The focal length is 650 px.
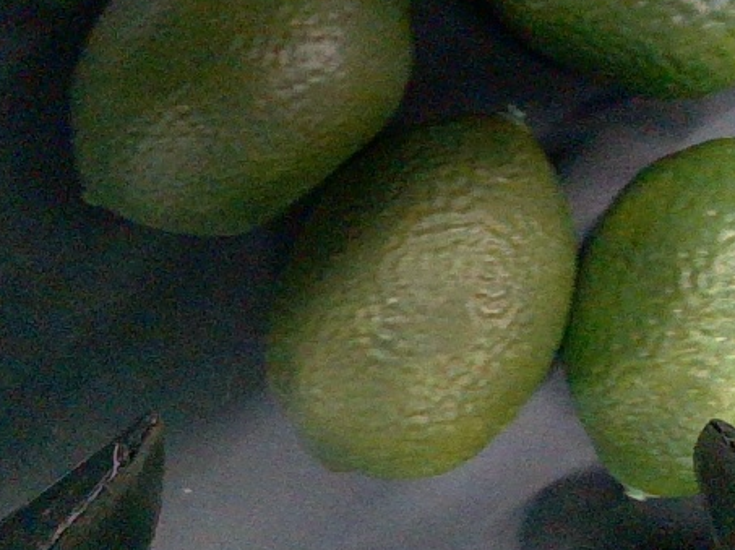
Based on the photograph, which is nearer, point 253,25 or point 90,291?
point 253,25

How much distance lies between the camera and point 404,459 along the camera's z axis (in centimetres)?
13.8

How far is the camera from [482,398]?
0.135m

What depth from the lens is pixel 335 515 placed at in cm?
18.5

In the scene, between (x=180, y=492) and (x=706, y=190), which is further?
(x=180, y=492)

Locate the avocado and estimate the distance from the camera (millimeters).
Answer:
[424, 296], 133 millimeters

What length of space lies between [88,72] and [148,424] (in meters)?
0.083

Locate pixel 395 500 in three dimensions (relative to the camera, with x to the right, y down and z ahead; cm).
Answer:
(0.8, 6.4, 18.2)

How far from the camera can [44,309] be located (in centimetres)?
19.2

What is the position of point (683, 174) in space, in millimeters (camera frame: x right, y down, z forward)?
(70, -22, 142)

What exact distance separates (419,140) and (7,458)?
0.157 meters

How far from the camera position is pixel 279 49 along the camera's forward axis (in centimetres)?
12.9

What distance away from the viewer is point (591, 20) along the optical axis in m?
0.136

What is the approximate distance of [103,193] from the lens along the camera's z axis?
14.3cm

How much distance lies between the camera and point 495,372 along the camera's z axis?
0.444 ft

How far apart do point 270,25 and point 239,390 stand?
10.3cm

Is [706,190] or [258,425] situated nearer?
[706,190]
